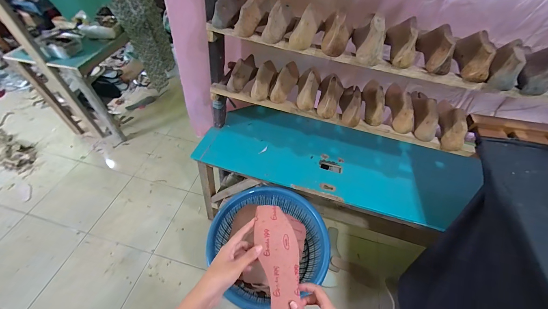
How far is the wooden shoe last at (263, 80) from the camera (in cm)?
81.2
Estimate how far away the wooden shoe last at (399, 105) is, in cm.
75.7
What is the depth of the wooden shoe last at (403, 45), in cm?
59.1
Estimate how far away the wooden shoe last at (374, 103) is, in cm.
76.5
